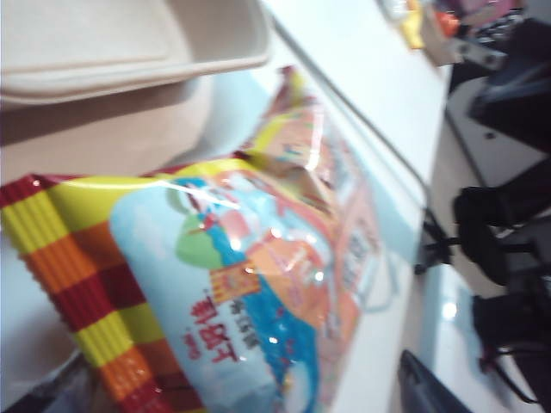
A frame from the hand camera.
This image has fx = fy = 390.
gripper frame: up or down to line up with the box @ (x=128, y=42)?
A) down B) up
B
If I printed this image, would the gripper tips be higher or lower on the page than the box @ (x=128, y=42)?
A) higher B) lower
B
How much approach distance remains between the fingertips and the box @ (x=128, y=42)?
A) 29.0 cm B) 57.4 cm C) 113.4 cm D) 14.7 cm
D
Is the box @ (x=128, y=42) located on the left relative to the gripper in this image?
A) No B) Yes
B
